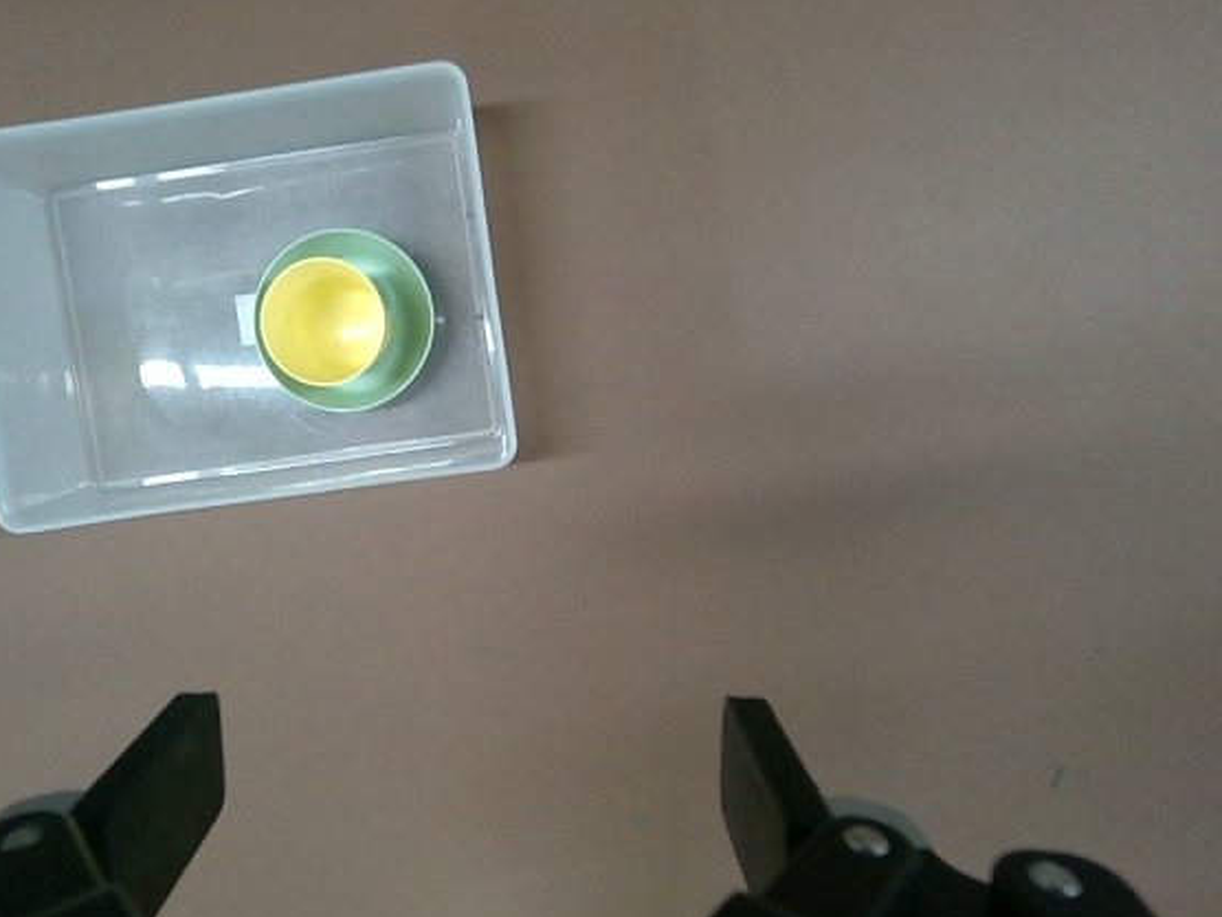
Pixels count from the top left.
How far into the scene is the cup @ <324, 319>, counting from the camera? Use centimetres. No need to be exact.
54 centimetres.

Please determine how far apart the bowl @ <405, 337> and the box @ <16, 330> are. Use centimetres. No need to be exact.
Around 25 centimetres, point to point.

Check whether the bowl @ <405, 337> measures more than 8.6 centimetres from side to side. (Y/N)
Y.

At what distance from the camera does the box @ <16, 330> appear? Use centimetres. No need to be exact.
55 centimetres or so.

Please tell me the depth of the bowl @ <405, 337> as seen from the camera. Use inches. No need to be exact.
Roughly 22 inches from the viewpoint.

